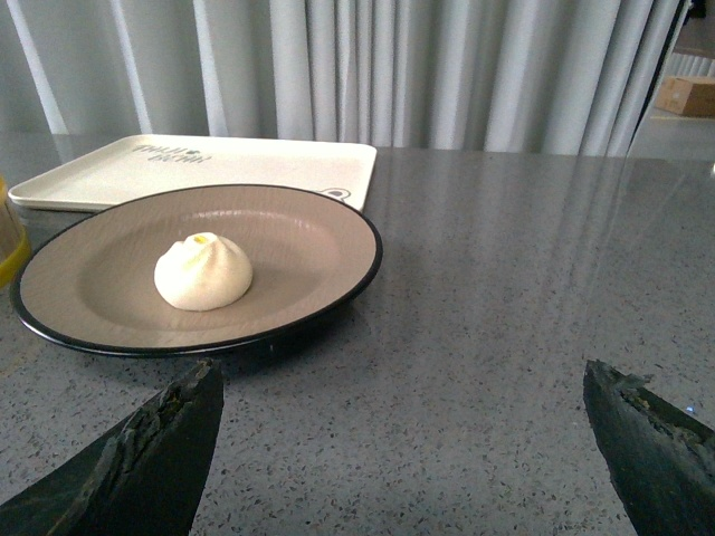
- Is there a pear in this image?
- No.
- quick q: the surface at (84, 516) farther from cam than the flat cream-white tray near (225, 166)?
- No.
